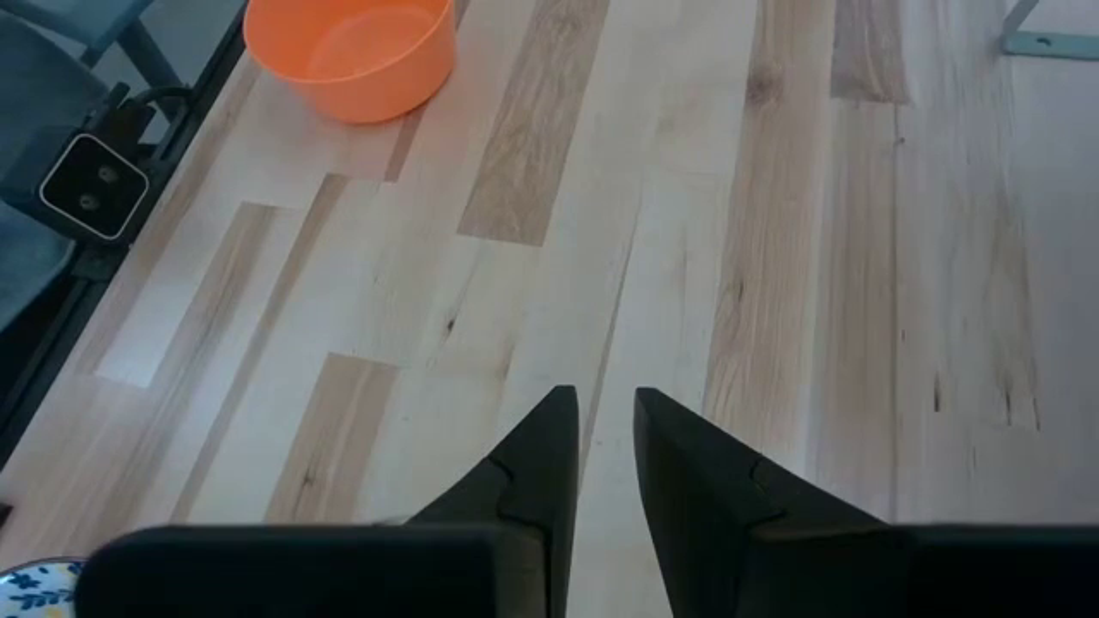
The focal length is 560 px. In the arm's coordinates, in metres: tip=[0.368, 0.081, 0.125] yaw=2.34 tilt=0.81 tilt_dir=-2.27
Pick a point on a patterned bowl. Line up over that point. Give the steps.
Patterned bowl: at (40, 582)
Spot straight below the gripper: (609, 496)
Error right in the picture: about -0.196 m
Error up in the picture: about -0.033 m
Picture right, in the arm's axes = (cos(yaw), sin(yaw)) = (cos(2.34), sin(2.34)) = (-0.696, 0.718)
Picture up, in the arm's axes = (-sin(yaw), cos(yaw)) = (-0.718, -0.696)
Move = error right * picture right + error up * picture up = -0.196 * (-0.696, 0.718) + (-0.033) * (-0.718, -0.696) = (0.160, -0.118) m
New position = tip + move = (0.368, 0.081) + (0.160, -0.118) = (0.528, -0.037) m
Distance to move = sqrt(0.160^2 + (-0.118)^2) = 0.199 m
Lined up before moving (within 0.02 m)? 0.199 >= 0.02, so no
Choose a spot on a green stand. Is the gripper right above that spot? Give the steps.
Green stand: at (1024, 43)
Spot straight below the gripper: (609, 496)
Error right in the picture: about 0.230 m
Error up in the picture: about 0.229 m
Picture right, in the arm's axes = (cos(yaw), sin(yaw)) = (cos(2.34), sin(2.34)) = (-0.696, 0.718)
Picture up, in the arm's axes = (-sin(yaw), cos(yaw)) = (-0.718, -0.696)
Move = error right * picture right + error up * picture up = 0.230 * (-0.696, 0.718) + 0.229 * (-0.718, -0.696) = (-0.325, 0.006) m
New position = tip + move = (0.368, 0.081) + (-0.325, 0.006) = (0.043, 0.087) m
Distance to move = sqrt((-0.325)^2 + 0.006^2) = 0.325 m
Lined up (within 0.02 m)? 0.325 >= 0.02, so no
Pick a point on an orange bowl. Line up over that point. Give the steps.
Orange bowl: at (361, 52)
Spot straight below the gripper: (609, 496)
Error right in the picture: about -0.144 m
Error up in the picture: about 0.268 m
Picture right, in the arm's axes = (cos(yaw), sin(yaw)) = (cos(2.34), sin(2.34)) = (-0.696, 0.718)
Picture up, in the arm's axes = (-sin(yaw), cos(yaw)) = (-0.718, -0.696)
Move = error right * picture right + error up * picture up = -0.144 * (-0.696, 0.718) + 0.268 * (-0.718, -0.696) = (-0.092, -0.290) m
New position = tip + move = (0.368, 0.081) + (-0.092, -0.290) = (0.276, -0.209) m
Distance to move = sqrt((-0.092)^2 + (-0.290)^2) = 0.304 m
Lined up before moving (within 0.02 m)? 0.304 >= 0.02, so no
